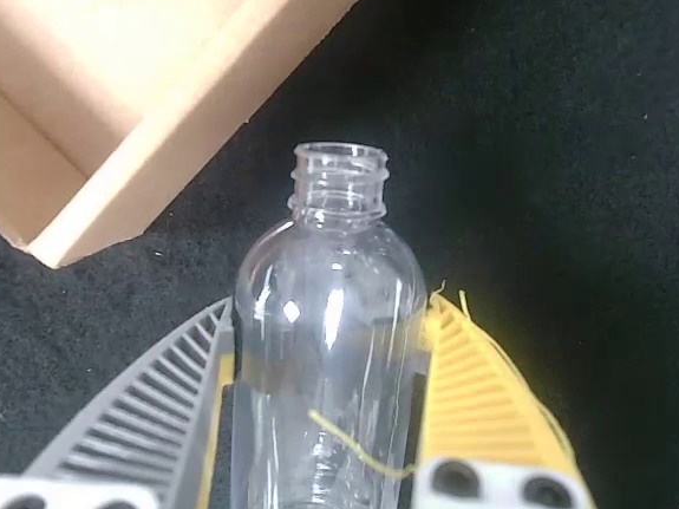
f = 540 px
Operator: Does the cardboard box at pixel (174,139) sit beyond the 5cm mark from the camera?
Robot: yes
Operator: Does the spot at pixel (353,92) sit beyond the 29cm mark from the camera?
Robot: no
Operator: Does the spot at pixel (309,367) sit beyond the 23cm mark from the camera?
Robot: no
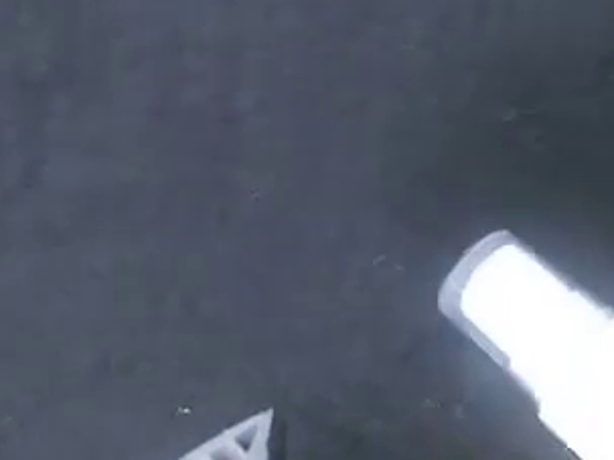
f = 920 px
Operator: Does the spot at pixel (211,424) sit beyond the 40cm mark from the camera?
Robot: no
Operator: Does the spot at pixel (495,311) sit beyond the 9.7cm mark from the camera?
Robot: yes
Operator: Does the spot at pixel (560,442) sit beyond the 20cm mark from the camera?
Robot: no
